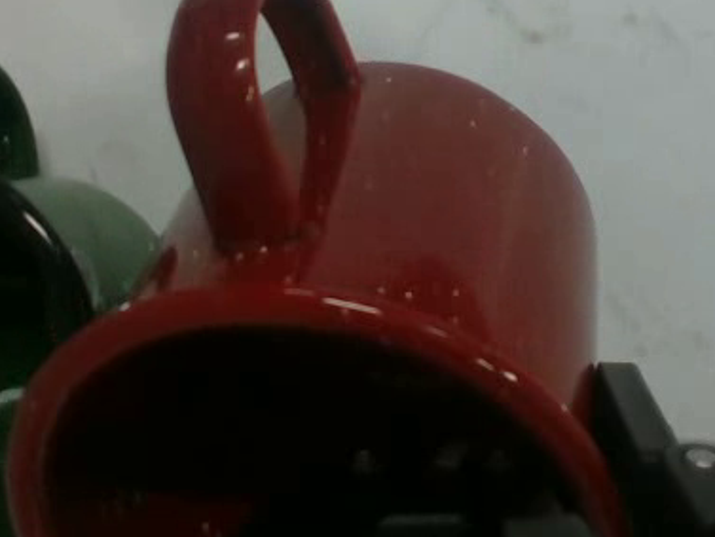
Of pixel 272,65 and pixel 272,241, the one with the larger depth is pixel 272,65.
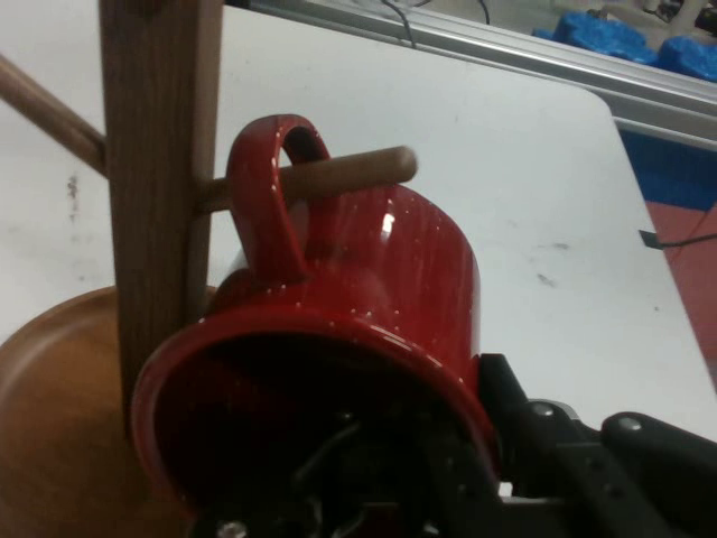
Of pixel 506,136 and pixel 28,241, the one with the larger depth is pixel 506,136.
